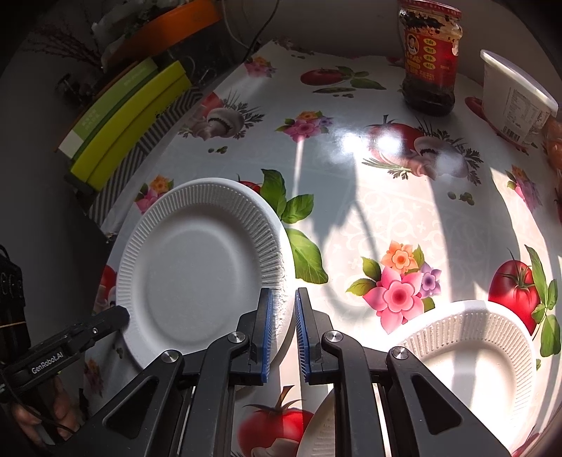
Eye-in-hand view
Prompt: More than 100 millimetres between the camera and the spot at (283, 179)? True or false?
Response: True.

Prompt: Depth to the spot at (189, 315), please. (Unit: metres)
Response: 0.148

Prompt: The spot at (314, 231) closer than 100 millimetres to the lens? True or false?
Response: False.

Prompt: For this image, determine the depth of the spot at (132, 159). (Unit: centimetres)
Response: 28.8

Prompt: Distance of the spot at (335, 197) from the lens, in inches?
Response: 6.2

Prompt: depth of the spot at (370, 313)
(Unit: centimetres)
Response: 11.6

